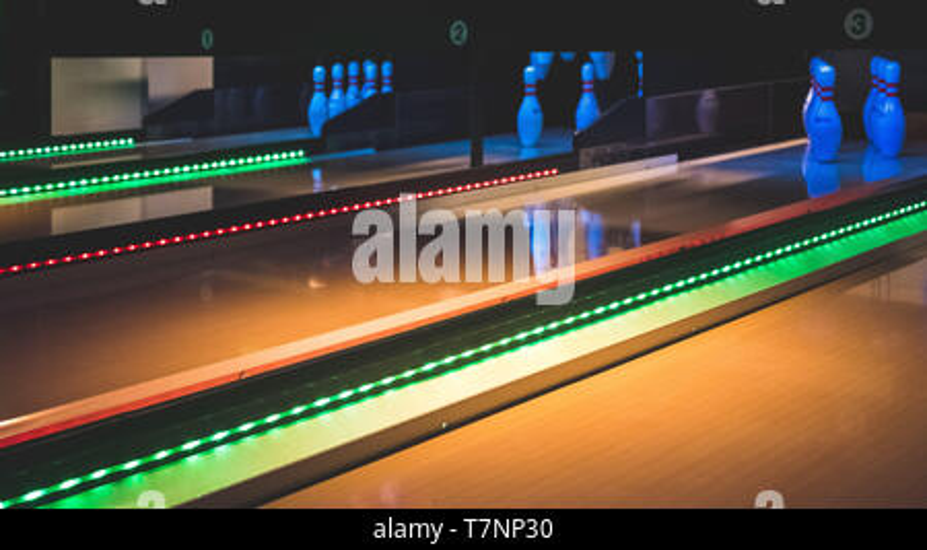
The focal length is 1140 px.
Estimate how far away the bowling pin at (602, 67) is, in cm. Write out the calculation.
Endpoints: (602, 51), (602, 81)
Actual size: about 25.6 cm
Apparent size = 81 - 51 = 30 px
Depth = focal length * actual size / apparent size = 1140 * 25.6 / 30 = 972.8 cm
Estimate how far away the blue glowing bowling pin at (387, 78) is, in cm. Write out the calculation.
Endpoints: (387, 60), (387, 93)
Actual size: about 26.9 cm
Apparent size = 93 - 60 = 33 px
Depth = focal length * actual size / apparent size = 1140 * 26.9 / 33 = 929.3 cm
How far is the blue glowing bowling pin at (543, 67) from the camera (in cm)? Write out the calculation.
Endpoints: (541, 51), (541, 80)
Actual size: about 25.8 cm
Apparent size = 80 - 51 = 29 px
Depth = focal length * actual size / apparent size = 1140 * 25.8 / 29 = 1014.2 cm
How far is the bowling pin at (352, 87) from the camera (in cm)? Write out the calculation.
Endpoints: (353, 60), (353, 107)
Actual size: about 39.0 cm
Apparent size = 107 - 60 = 47 px
Depth = focal length * actual size / apparent size = 1140 * 39.0 / 47 = 946.0 cm
